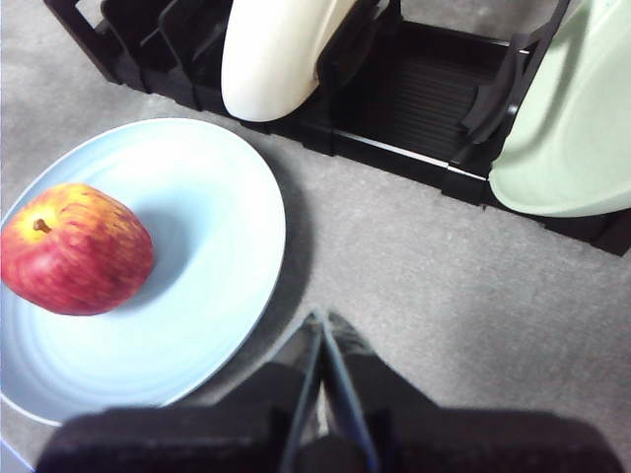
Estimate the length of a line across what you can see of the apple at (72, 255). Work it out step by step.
Actual span ≈ 6.6 cm
Edge pixels: (42, 307), (109, 196)
Apparent span = √((109 − 42)² + (307 − 196)²) = 130 px
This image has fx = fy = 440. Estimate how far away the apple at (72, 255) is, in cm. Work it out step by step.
Distance from the camera = focal length × actual span ÷ apparent span = 440 × 6.6 ÷ 130 = 22.3 cm
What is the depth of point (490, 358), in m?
0.228
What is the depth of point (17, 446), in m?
0.253
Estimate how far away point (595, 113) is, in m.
0.233
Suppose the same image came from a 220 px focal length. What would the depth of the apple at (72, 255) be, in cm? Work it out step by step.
Distance from the camera = focal length × actual span ÷ apparent span = 220 × 6.6 ÷ 130 = 11.2 cm
